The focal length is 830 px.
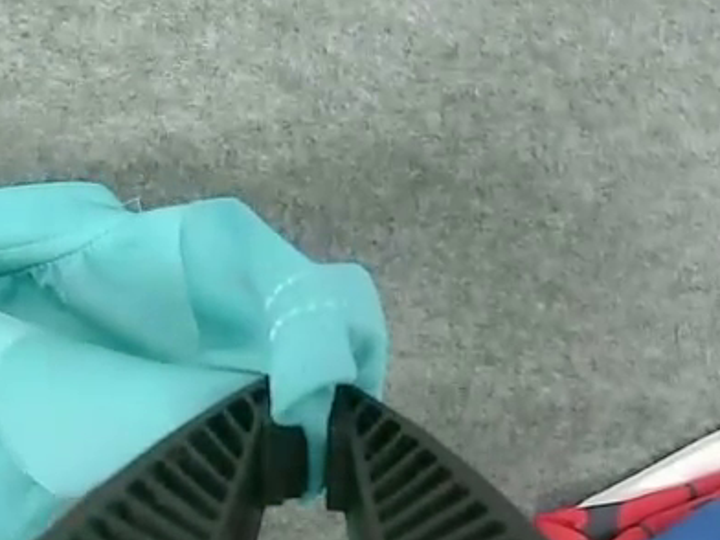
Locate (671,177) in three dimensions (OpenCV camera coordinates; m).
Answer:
(0.144, -0.043, 0.381)

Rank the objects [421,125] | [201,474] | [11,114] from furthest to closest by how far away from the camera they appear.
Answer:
[421,125] → [11,114] → [201,474]

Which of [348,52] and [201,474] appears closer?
[201,474]

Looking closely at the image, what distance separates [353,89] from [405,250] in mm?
72

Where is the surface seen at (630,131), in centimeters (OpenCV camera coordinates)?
(12.4, -6.4, 37.9)

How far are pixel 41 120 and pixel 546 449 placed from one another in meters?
0.241

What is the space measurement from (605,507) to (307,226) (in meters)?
0.163

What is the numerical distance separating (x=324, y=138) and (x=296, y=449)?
229mm

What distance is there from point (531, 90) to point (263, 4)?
123 millimetres

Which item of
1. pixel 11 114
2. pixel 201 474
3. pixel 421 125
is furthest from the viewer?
pixel 421 125

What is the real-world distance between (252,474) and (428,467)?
0.081 ft

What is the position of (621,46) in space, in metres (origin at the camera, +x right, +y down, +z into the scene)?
(0.122, -0.104, 0.384)

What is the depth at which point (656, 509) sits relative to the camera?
1.092 ft

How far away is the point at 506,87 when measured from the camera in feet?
1.203

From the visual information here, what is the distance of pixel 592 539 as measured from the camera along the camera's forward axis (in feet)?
1.053

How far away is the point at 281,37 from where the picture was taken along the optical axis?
0.343 m

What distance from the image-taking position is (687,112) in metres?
0.389

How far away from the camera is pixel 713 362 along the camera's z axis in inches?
14.66

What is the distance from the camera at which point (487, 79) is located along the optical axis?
0.365m

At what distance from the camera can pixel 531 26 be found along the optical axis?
37.4cm

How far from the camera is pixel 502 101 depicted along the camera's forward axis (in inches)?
14.37

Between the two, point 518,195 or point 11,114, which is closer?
point 11,114

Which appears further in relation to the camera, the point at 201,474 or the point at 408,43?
the point at 408,43
